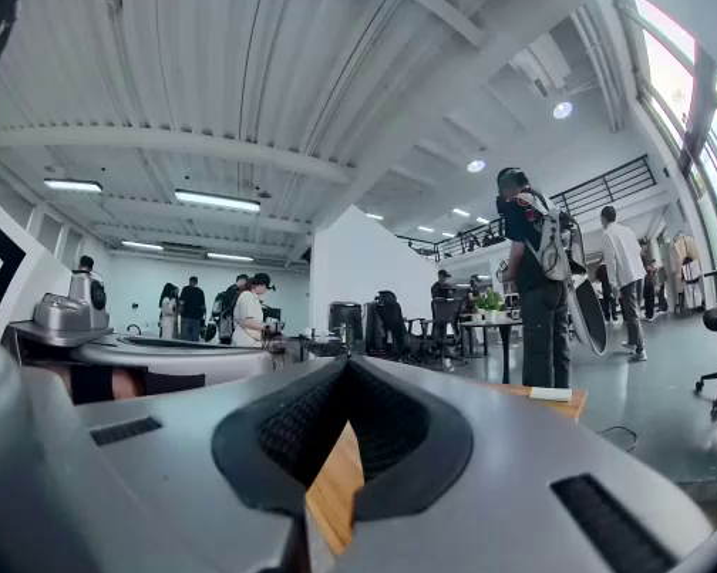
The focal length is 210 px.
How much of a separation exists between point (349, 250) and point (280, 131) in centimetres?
283.1

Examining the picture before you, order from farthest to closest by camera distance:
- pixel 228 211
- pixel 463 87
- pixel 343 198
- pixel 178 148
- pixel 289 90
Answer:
pixel 228 211 > pixel 343 198 > pixel 178 148 > pixel 289 90 > pixel 463 87

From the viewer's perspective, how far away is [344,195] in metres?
2.60

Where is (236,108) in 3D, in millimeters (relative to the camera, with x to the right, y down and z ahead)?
(-1100, -1557, 1353)

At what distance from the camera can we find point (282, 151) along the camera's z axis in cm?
194.1

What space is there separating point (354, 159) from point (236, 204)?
5.399ft

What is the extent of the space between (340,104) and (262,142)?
95.5cm

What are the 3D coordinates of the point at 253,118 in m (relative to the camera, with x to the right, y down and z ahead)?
(-0.988, -1.543, 1.505)

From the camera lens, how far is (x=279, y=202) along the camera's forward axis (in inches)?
121.51

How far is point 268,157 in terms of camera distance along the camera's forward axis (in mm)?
1871

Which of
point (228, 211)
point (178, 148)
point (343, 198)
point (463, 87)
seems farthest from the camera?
point (228, 211)

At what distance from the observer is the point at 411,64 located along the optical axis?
106.2 cm

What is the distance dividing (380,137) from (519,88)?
4746mm

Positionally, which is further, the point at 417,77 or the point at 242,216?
the point at 242,216

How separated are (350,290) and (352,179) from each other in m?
2.30

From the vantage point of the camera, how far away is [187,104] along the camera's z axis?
1167 millimetres

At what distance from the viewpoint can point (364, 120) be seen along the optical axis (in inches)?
64.20

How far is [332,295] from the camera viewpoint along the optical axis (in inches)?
154.18

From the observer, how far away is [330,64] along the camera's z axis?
3.529ft

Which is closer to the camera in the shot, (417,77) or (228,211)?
(417,77)

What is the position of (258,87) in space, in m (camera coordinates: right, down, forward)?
(-0.823, -1.590, 1.188)

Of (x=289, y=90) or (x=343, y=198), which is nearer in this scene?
(x=289, y=90)

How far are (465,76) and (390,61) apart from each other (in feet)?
1.83
